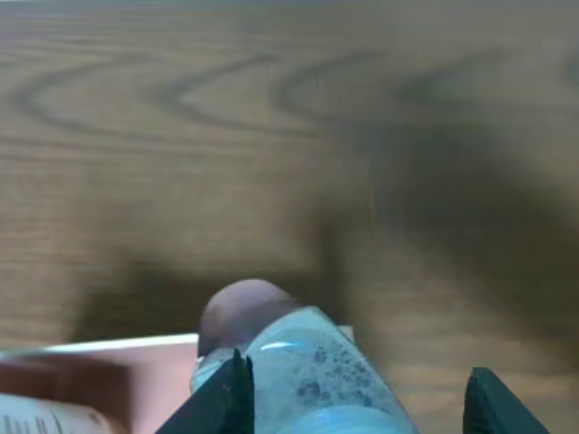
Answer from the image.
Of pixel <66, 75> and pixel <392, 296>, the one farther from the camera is pixel <66, 75>.
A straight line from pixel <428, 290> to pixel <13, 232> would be 0.30 m long.
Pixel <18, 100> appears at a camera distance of 0.44 m.
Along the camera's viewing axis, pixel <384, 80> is 0.41 m out.
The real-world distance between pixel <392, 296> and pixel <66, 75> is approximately 0.31 m.
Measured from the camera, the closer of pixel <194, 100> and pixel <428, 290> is pixel <428, 290>.
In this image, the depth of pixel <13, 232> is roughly 0.39 m.
